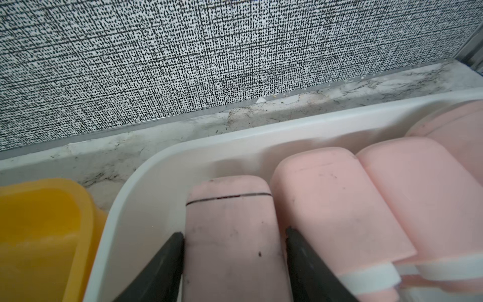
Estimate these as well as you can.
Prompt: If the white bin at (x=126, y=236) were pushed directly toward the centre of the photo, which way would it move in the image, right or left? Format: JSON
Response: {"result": "right"}

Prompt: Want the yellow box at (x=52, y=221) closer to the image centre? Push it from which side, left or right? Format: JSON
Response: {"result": "left"}

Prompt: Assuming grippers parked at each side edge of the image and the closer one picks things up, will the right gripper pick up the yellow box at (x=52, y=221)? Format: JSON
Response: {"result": "no"}

